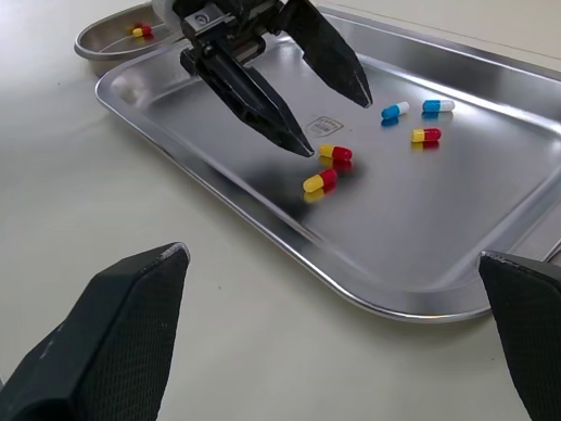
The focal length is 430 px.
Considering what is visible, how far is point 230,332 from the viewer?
17.3cm

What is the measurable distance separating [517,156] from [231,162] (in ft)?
0.537

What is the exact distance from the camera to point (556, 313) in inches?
2.75

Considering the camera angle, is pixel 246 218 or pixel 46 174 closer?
pixel 246 218

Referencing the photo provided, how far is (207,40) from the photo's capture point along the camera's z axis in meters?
0.222

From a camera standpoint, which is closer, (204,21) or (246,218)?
(246,218)

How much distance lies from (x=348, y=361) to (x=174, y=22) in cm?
19.9

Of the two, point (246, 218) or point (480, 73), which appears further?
point (480, 73)

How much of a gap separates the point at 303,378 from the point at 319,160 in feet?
0.438

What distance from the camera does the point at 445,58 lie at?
290 mm

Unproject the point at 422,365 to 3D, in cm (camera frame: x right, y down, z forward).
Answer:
(5.2, 5.7, 15.0)

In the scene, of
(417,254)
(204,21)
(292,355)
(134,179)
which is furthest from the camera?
(134,179)

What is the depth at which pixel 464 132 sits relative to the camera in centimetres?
25.3

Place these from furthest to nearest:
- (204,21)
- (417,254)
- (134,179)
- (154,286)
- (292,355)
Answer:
(134,179)
(204,21)
(417,254)
(292,355)
(154,286)

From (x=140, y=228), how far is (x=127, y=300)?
168 mm

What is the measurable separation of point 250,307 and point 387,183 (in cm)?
10.2

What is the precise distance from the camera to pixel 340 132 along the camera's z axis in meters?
0.269

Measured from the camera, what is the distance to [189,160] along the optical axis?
232 mm

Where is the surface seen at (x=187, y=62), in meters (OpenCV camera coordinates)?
(-0.053, -0.084, 0.250)

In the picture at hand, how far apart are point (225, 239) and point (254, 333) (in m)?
0.058

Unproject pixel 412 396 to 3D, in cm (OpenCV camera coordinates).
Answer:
(4.6, 6.5, 14.2)

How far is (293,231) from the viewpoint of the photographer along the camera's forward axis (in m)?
0.181

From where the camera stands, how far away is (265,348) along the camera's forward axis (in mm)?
166
